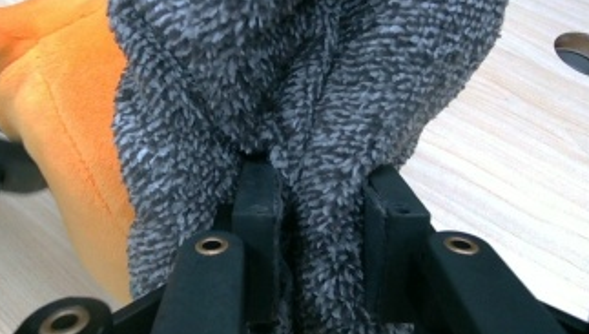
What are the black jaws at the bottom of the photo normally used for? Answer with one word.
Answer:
Gripping
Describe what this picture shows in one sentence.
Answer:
A black gripper is holding a fuzzy dark grey cloth above a pale wood-grain surface, with a soft orange fabric item beside it.
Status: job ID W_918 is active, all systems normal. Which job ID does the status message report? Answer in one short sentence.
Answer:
The job ID is W_918.
What's the camera's distance to the grey sock at (303, 55)? [inches] Just the number.
Answer:
3.3
what depth is the spot at (92, 177) at
[inches] Just the number.
Answer:
4.6
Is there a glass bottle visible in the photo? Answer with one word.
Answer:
No
